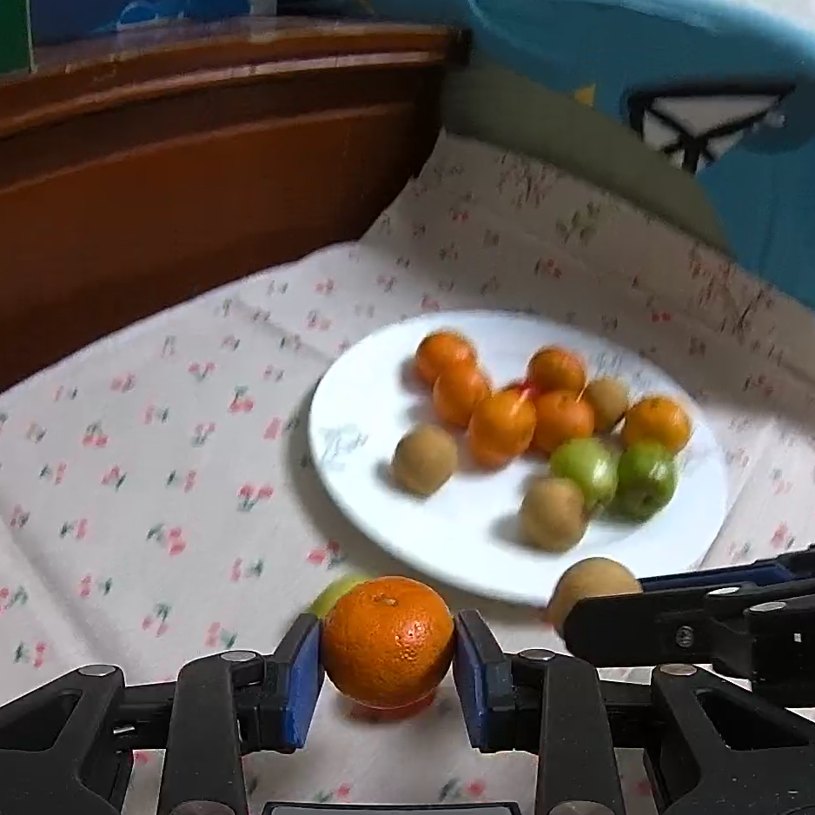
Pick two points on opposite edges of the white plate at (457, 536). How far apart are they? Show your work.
Actual span ~ 20.3 cm
Edge pixels: (318, 384), (718, 532)
Span in pixels = sqrt((718 - 318)**2 + (532 - 384)**2) = 427 px
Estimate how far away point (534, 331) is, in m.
0.38
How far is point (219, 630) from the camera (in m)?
0.23
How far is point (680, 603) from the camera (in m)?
0.14
